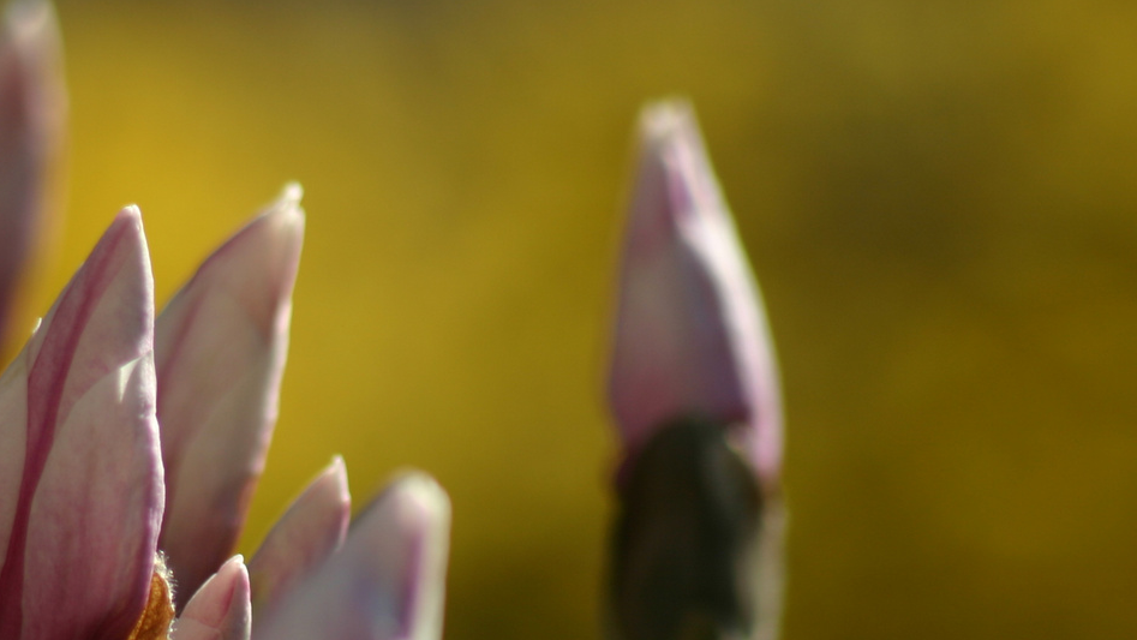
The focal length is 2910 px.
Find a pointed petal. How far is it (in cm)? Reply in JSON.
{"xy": [225, 387], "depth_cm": 32.5}
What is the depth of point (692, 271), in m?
0.38
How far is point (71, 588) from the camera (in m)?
0.31
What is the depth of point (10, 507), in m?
0.31
